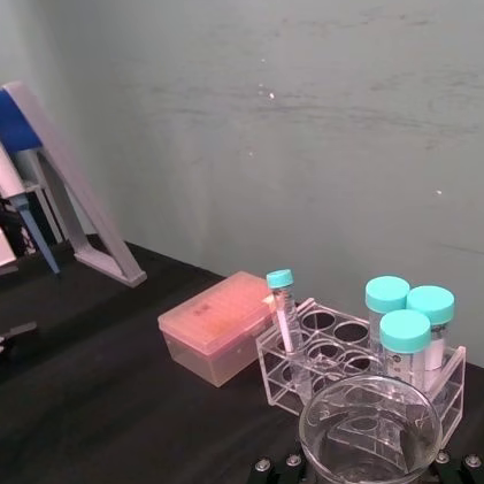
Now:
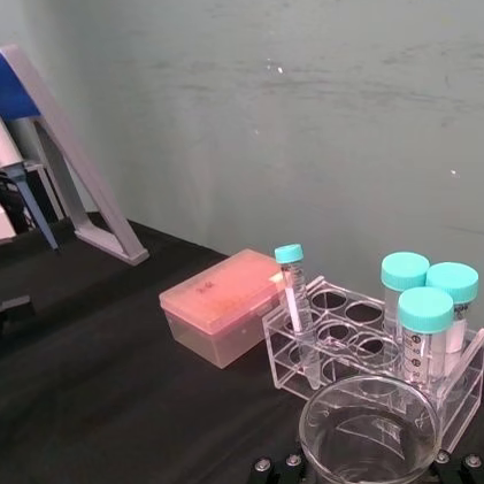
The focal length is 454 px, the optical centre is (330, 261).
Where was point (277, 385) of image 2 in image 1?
[271, 402]
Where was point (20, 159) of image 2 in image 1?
[22, 187]
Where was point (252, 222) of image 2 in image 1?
[247, 241]
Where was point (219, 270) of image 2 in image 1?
[214, 293]
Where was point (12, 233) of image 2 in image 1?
[12, 256]
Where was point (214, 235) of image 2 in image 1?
[210, 255]
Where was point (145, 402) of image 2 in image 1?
[145, 421]
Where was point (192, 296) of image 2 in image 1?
[189, 318]
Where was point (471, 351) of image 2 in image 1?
[450, 367]
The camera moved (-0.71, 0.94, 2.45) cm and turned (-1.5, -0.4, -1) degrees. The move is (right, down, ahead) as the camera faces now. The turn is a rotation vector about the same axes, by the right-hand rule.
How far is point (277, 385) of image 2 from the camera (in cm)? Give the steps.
Same point in image 1: (271, 402)
Lens distortion: small
With the camera's turn undone = (271, 402) rotated by (1.5, 0.4, 1) degrees = (272, 388)
Disparity in x = 272 - 277 = -5 px, too small to triangulate
Depth by eye ≈ 38.7 cm
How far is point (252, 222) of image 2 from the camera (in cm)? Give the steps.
Same point in image 1: (247, 241)
Lens distortion: small
With the camera's turn undone = (247, 241) rotated by (1.5, 0.4, 1) degrees = (251, 228)
Disparity in y = 228 - 222 = 6 px, too small to triangulate
Depth by eye ≈ 99.6 cm
